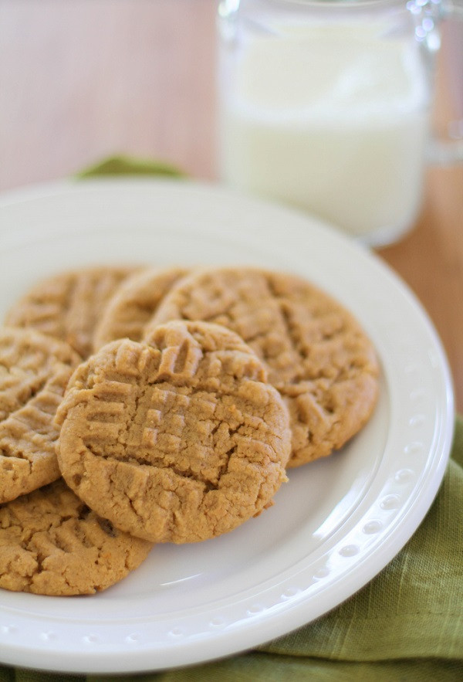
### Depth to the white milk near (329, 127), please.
43.8 cm

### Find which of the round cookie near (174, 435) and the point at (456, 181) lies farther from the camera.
the point at (456, 181)

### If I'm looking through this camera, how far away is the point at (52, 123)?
53.3 cm

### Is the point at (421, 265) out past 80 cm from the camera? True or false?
false

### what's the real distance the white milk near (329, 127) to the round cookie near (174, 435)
15.1 cm

